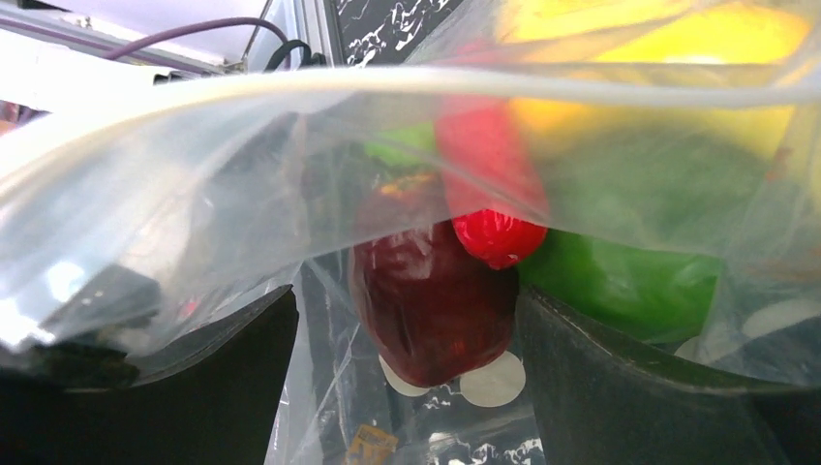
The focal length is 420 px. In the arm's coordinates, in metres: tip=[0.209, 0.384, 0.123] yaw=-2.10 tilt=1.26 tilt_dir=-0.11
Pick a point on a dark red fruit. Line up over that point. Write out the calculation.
Dark red fruit: pixel (435, 302)
Going straight down, the gripper lands at: (389, 286)
Error right in the picture ~ 0.016 m
Error up in the picture ~ -0.006 m
Picture right, in the arm's axes = (cos(yaw), sin(yaw)) = (cos(-2.10), sin(-2.10)) = (-0.505, -0.863)
Picture up, in the arm's axes = (-sin(yaw), cos(yaw)) = (0.863, -0.505)
Move = error right * picture right + error up * picture up = 0.016 * (-0.505, -0.863) + (-0.006) * (0.863, -0.505) = (-0.013, -0.011) m
Goal = tip + move = (0.209, 0.384) + (-0.013, -0.011) = (0.196, 0.373) m
Distance to move = sqrt((-0.013)**2 + (-0.011)**2) = 0.017 m
Lined up already (within 0.02 m)? 0.017 < 0.02, so yes
